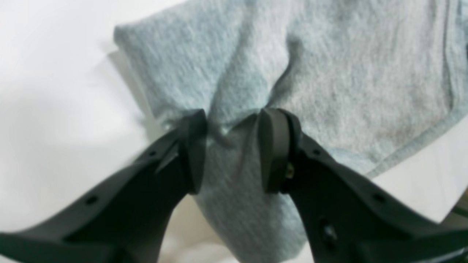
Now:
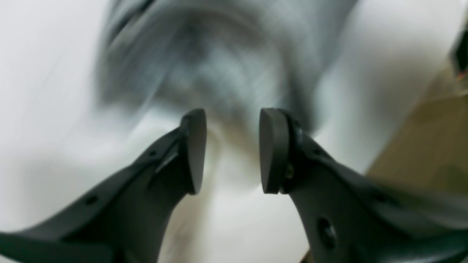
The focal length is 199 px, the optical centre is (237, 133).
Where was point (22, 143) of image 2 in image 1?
[106, 67]
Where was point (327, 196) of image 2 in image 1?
on the gripper
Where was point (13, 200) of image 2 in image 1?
[86, 139]
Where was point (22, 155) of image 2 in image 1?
[103, 83]
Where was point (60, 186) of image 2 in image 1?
[148, 133]
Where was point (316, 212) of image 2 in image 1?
on the gripper
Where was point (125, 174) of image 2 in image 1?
on the gripper
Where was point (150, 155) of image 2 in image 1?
on the gripper
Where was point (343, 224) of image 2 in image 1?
on the gripper
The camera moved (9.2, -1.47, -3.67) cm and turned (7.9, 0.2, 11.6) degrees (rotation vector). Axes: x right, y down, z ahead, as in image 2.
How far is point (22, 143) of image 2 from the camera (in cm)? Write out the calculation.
Same point in image 1: (106, 67)
Lens distortion: too large to triangulate
Depth ≈ 16.1 cm
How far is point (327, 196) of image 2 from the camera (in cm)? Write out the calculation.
Same point in image 1: it moves with the camera, so can't triangulate
Depth ≈ 7.0 cm
